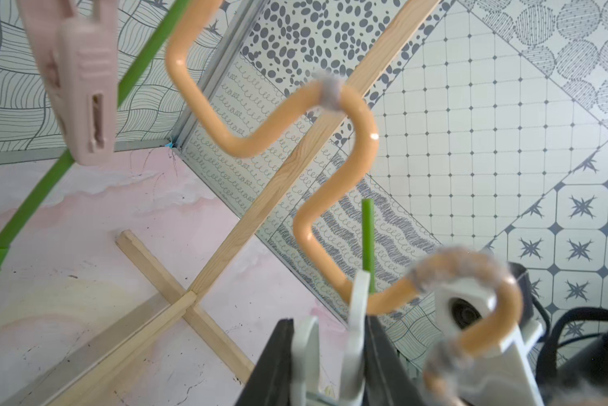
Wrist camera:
The white clothespin near (357, 304) sideways from the fingers: how far?
right by 1 cm

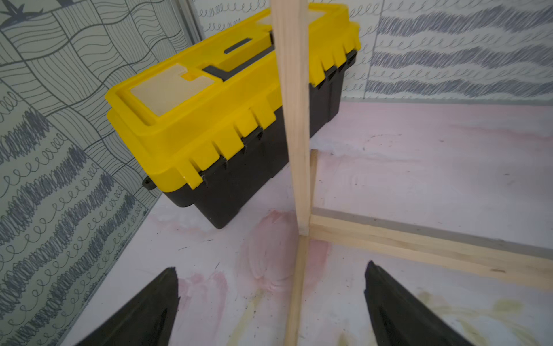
The toolbox near (209, 120) sideways from the fingers: how far?
left by 6 cm

